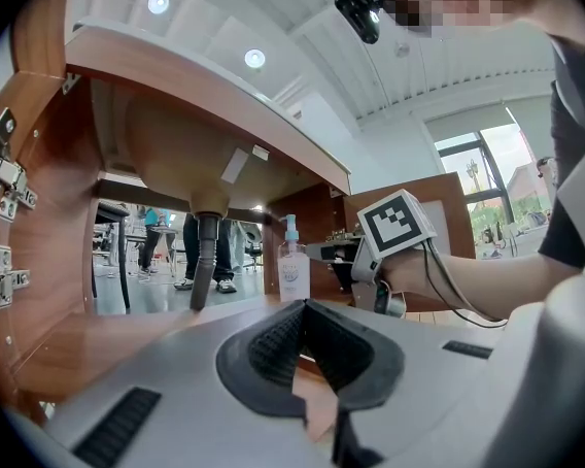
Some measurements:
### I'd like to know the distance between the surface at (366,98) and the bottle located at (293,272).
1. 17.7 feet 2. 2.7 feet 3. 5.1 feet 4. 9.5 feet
4. 9.5 feet

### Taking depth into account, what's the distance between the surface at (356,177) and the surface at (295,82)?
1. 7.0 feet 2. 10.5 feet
2. 10.5 feet

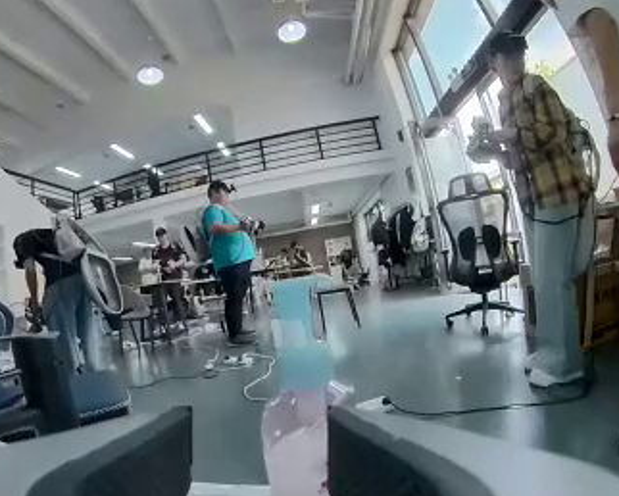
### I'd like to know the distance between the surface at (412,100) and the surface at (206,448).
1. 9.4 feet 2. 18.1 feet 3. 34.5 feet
2. 18.1 feet

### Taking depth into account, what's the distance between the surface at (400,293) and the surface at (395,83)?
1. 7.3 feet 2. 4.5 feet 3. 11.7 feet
3. 11.7 feet

